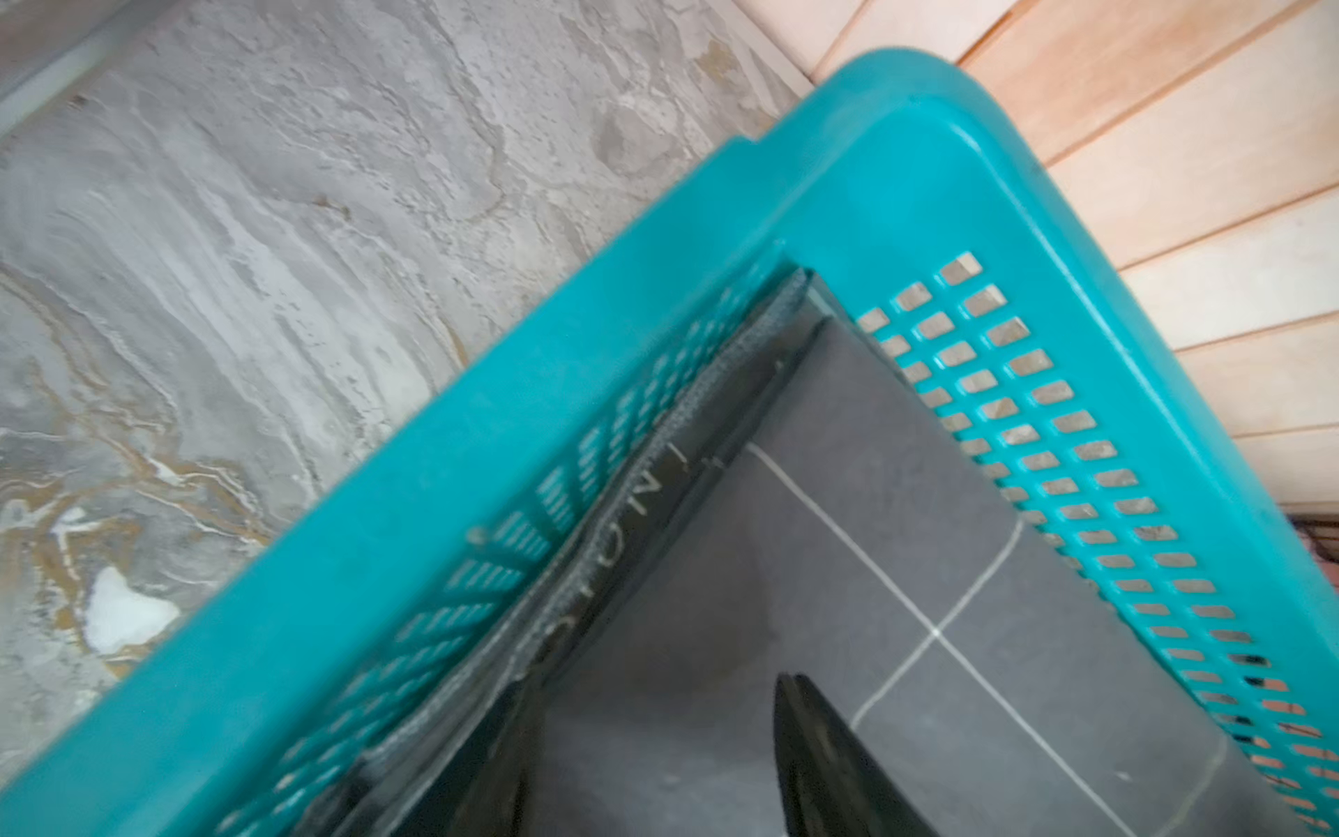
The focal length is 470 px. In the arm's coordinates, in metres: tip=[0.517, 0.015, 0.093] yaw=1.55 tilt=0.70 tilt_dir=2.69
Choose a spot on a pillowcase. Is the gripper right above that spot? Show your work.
Pillowcase: pixel (904, 566)
Going straight down, the gripper lands at: (585, 608)
Error right in the image ≈ 0.078 m
Error up in the image ≈ 0.019 m
Image right, in the arm's axes = (cos(yaw), sin(yaw)) = (cos(1.55), sin(1.55)) = (0.021, 1.000)
Image up, in the arm's axes = (-sin(yaw), cos(yaw)) = (-1.000, 0.021)
Move = error right × image right + error up × image up = 0.078 × (0.021, 1.000) + 0.019 × (-1.000, 0.021) = (-0.017, 0.078) m
Goal = tip + move = (0.517, 0.015) + (-0.017, 0.078) = (0.500, 0.093) m
Distance to move = √((-0.017)² + 0.078²) = 0.080 m
Lined up (within 0.02 m)? 0.080 ≥ 0.02, so no
